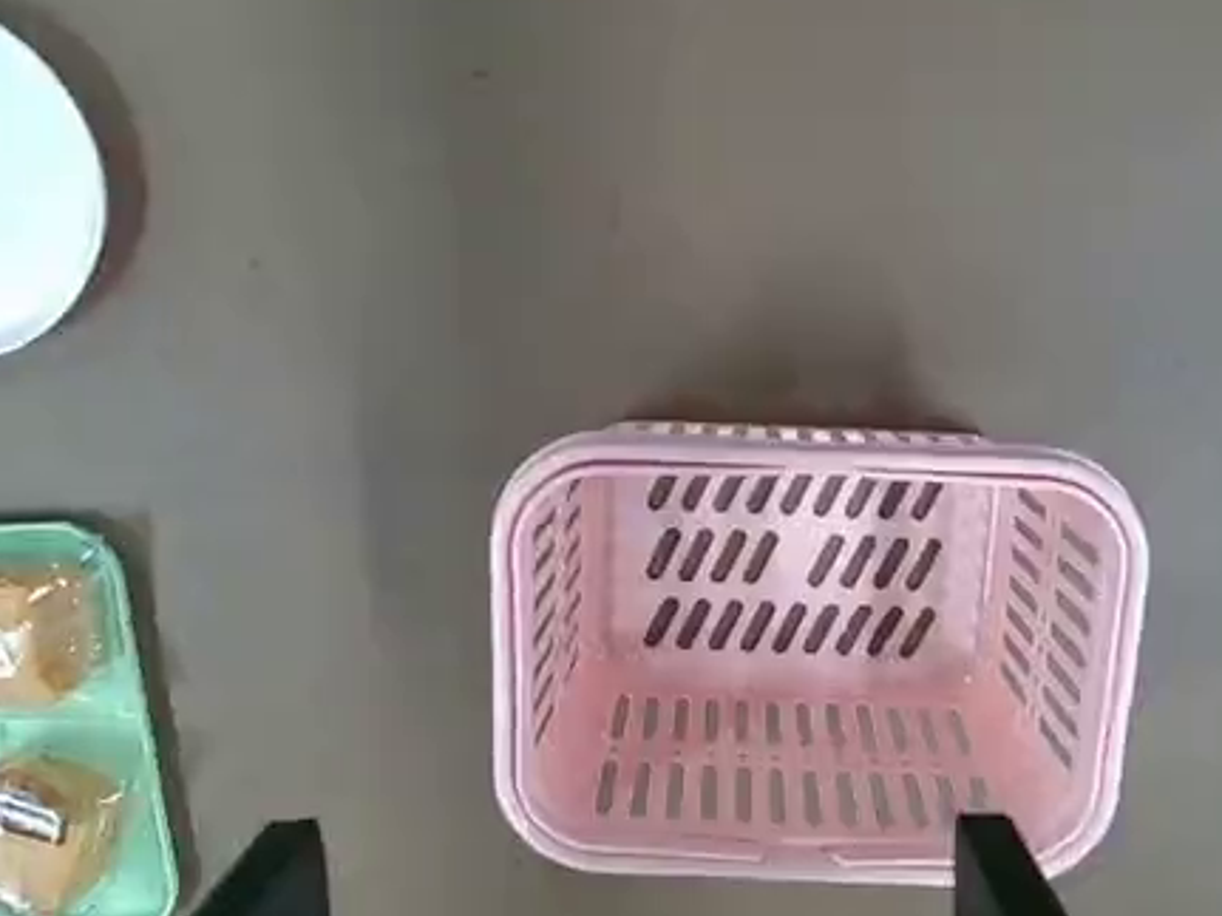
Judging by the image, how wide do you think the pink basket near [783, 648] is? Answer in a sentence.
Width-wise, the pink basket near [783, 648] comes in at 10.8 inches.
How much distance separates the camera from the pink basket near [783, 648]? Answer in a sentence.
The camera's distance to the pink basket near [783, 648] comes out to 24.8 inches.
